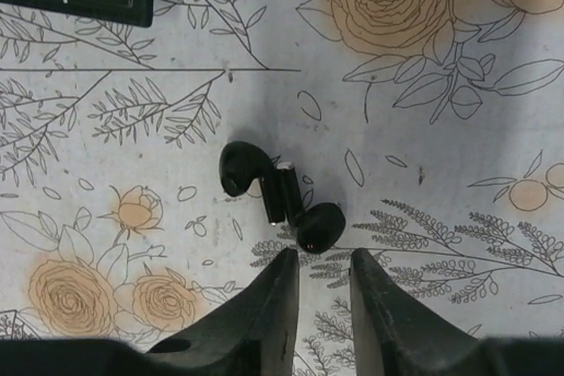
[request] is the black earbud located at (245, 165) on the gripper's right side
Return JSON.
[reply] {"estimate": false}
